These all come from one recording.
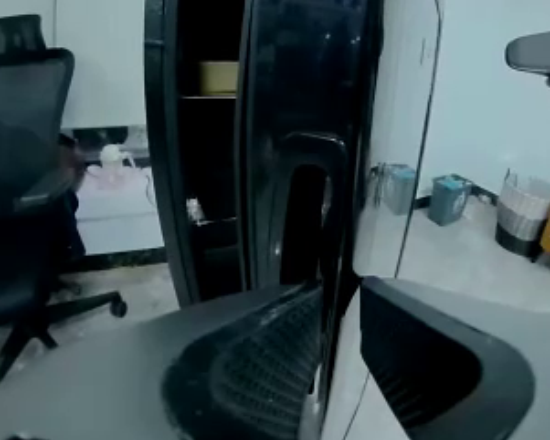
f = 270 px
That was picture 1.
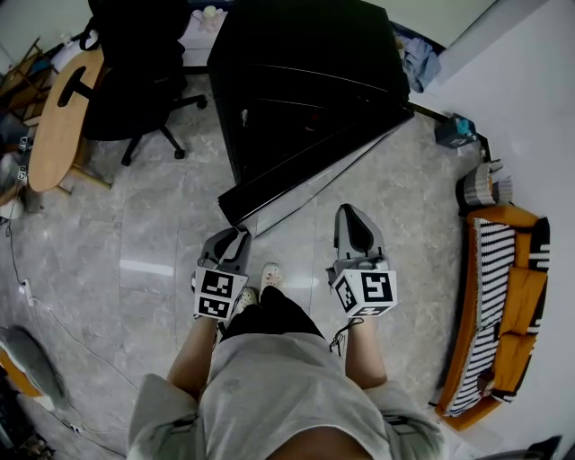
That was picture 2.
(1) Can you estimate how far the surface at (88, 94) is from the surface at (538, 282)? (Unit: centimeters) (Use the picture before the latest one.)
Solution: 233.9 cm
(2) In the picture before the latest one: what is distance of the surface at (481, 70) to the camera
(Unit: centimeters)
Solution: 134.7 cm
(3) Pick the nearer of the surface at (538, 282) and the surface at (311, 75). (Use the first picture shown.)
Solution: the surface at (311, 75)
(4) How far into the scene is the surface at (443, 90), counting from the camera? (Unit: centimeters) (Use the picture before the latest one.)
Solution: 134.4 cm
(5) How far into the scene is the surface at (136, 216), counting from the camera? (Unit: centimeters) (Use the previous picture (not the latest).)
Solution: 118.8 cm
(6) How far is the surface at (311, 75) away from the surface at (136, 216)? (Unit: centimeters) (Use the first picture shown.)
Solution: 125.8 cm
